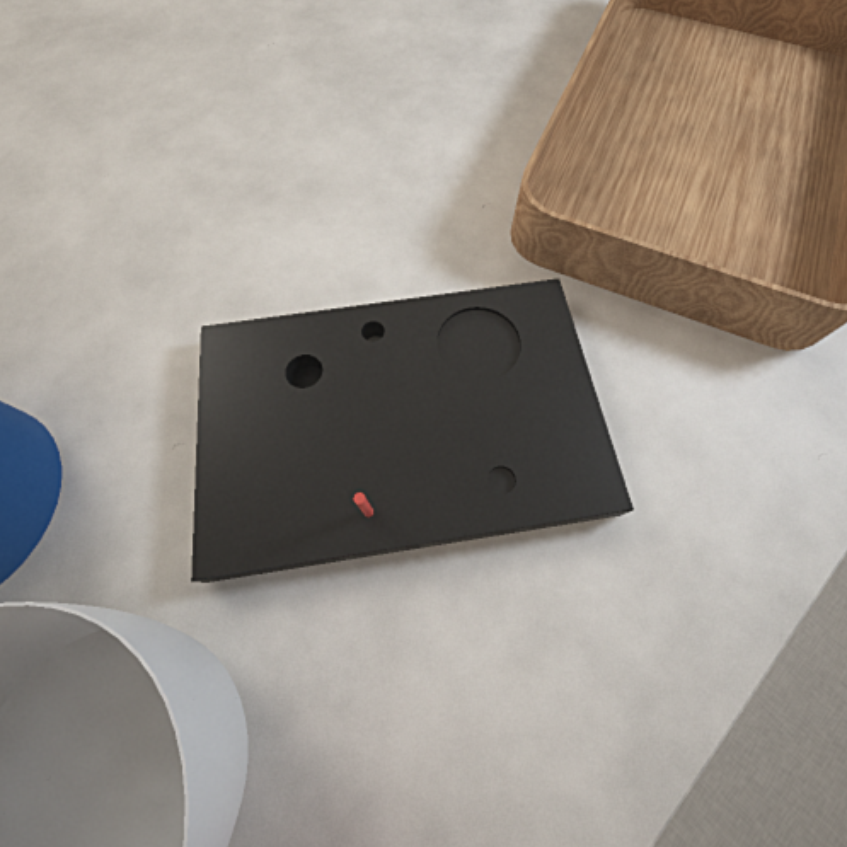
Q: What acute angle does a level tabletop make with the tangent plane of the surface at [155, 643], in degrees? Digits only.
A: 87
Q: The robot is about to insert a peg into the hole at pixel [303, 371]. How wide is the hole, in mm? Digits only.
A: 21
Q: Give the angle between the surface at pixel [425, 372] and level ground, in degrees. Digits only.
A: 0
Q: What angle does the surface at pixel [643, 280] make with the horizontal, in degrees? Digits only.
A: 90
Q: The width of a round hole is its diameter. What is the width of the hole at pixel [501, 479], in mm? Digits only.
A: 14
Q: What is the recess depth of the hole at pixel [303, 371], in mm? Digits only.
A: 15
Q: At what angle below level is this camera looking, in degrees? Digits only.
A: 71
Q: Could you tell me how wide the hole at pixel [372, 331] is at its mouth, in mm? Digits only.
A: 14
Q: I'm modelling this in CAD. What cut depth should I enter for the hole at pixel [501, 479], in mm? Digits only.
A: 4
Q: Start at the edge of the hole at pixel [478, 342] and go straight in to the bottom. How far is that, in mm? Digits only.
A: 3
